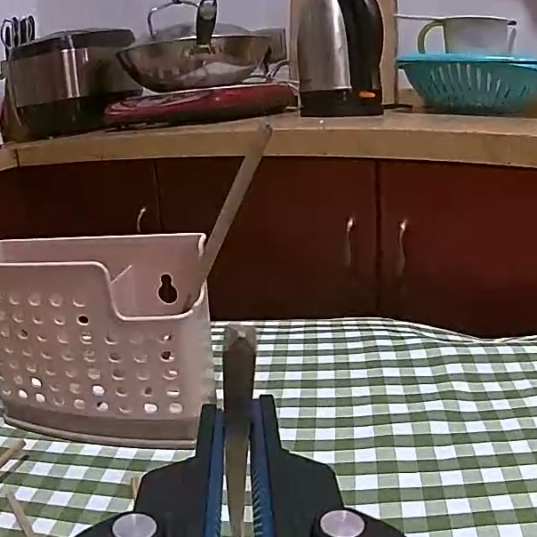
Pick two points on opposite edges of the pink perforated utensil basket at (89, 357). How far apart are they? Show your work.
Physical span ≈ 15.7 cm
Opposite edges: (85, 237), (92, 440)
Apparent span = √((92 − 85)² + (440 − 237)²) = 203 px
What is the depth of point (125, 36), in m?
1.173
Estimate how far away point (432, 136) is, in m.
0.609
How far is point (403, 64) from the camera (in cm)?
88.4
